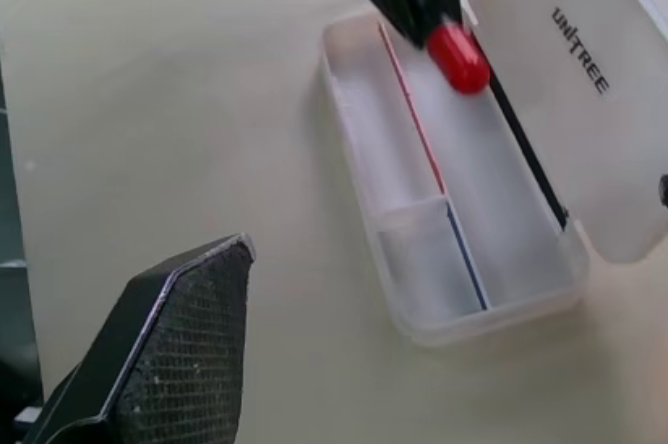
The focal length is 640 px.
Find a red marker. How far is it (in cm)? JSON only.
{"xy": [453, 47], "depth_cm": 26.6}
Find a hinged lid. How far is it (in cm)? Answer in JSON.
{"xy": [615, 99], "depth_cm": 24.8}
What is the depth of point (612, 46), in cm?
24.7
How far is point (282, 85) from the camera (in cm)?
33.8
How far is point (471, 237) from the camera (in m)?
0.291
